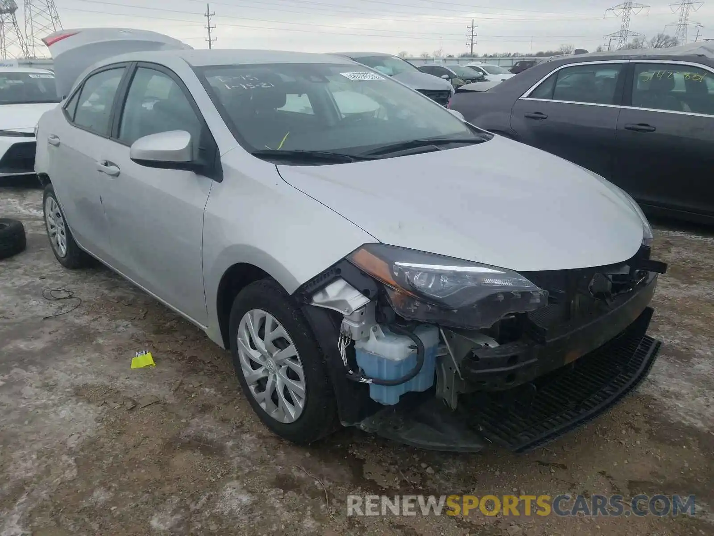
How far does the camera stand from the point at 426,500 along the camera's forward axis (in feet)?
7.38

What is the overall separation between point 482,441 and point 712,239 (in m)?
4.07

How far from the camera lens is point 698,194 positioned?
4.88 metres

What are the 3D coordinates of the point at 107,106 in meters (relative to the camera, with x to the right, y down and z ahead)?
(-1.53, -0.99, 3.63)

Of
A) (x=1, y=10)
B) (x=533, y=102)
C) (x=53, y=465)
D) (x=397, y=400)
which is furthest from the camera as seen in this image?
(x=1, y=10)

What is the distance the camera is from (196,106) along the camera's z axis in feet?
9.20

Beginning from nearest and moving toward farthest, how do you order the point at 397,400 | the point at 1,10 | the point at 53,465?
the point at 397,400
the point at 53,465
the point at 1,10

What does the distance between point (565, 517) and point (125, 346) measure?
99.2 inches

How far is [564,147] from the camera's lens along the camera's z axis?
5562 millimetres

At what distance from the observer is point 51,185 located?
14.4ft

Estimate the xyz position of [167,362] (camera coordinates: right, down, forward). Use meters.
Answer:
(-1.05, 0.52, 3.29)

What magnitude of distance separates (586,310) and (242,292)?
1366 millimetres

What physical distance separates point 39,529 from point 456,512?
152 cm

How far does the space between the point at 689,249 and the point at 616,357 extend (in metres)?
2.92

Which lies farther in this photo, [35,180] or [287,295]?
[35,180]

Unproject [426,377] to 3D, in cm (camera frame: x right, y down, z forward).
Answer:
(24, 38, 206)

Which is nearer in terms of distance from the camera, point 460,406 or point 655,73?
point 460,406

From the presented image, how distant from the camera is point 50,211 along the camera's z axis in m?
4.64

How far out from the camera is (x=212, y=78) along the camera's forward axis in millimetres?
2941

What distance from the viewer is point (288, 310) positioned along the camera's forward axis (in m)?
2.23

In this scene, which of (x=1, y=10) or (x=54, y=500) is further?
(x=1, y=10)

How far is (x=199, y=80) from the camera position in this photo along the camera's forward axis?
2906mm

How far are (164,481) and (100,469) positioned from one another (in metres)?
0.30
